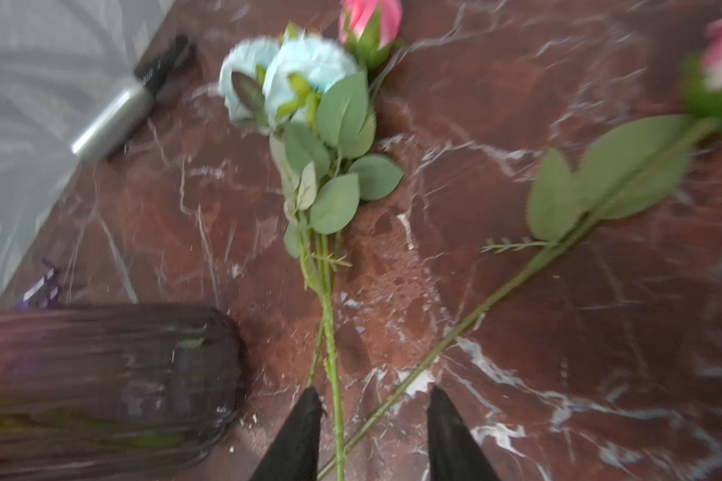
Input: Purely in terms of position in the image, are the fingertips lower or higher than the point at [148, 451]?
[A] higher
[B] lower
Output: A
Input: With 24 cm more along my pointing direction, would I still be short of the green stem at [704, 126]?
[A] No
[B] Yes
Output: A
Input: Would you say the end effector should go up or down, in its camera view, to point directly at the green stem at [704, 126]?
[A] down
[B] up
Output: B
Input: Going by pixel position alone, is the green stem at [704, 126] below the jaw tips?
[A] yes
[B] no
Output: B
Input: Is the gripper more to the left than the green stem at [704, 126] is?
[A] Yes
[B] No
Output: A
